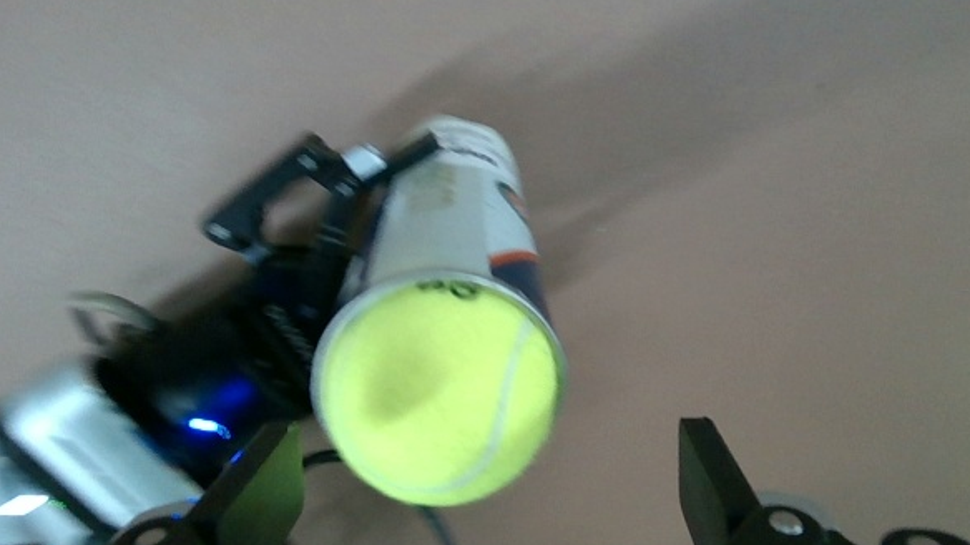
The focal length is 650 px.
What planar nudge makes the fingers point straight at the tennis ball in inches?
left: 0.6 inches and up: 0.3 inches
